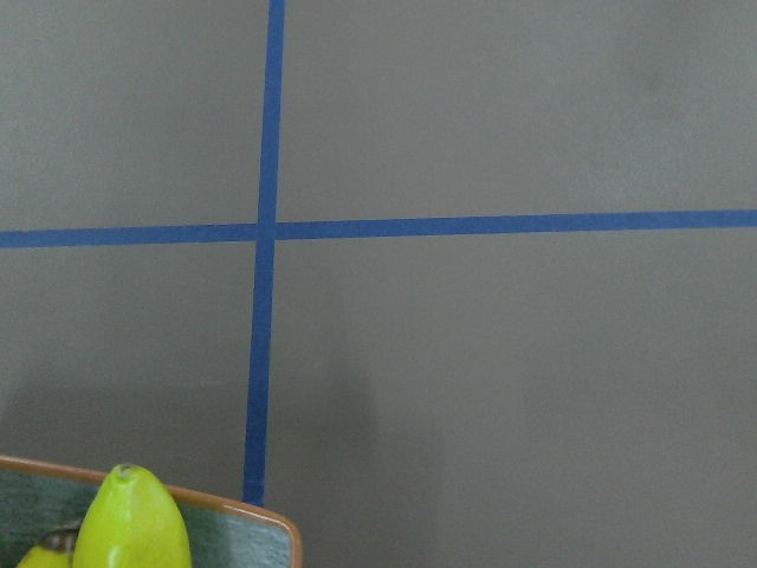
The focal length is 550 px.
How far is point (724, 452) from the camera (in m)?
0.259
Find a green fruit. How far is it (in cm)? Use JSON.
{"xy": [133, 527], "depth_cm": 17.8}
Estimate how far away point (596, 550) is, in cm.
24.9
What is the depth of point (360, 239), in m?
0.296
